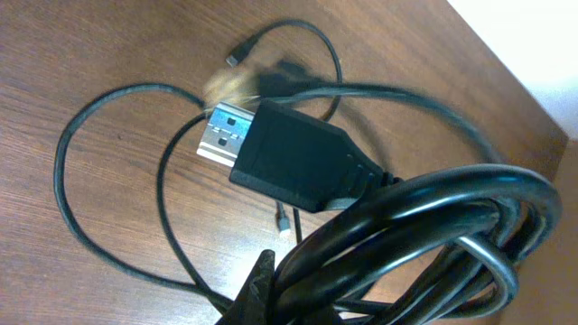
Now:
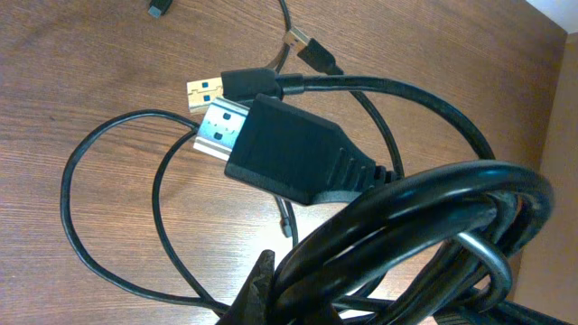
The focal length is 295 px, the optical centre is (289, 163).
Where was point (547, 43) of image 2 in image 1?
[551, 144]
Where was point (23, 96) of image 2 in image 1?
[102, 113]
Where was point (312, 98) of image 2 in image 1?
hidden
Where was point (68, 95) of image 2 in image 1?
[139, 119]
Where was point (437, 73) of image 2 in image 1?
[454, 154]
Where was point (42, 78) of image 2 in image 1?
[122, 101]
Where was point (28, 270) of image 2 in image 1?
[60, 271]
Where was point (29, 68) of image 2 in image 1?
[114, 90]
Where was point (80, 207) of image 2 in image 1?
[121, 221]
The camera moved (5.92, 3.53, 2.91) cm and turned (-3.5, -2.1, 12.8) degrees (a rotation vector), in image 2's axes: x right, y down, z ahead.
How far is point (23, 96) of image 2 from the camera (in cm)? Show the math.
Match in image 1: (102, 113)
Lens distortion: small
With the camera's turn undone = (102, 113) rotated by (3.5, 2.1, -12.8) degrees = (107, 137)
Parallax in x = 107 - 23 = 84 px
Pixels from centre = 107 - 289 = -182 px
Depth = (focal length · move right - pixels from centre · move ahead) / parallax = (295 · 5.92 - (-182) · 2.91) / 84 = (1746.4 - (-529.62)) / 84 = 2276.02 / 84 = 27.1 cm
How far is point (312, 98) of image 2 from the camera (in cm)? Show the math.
Match in image 1: hidden, so can't triangulate
Depth ≈ 39.8 cm
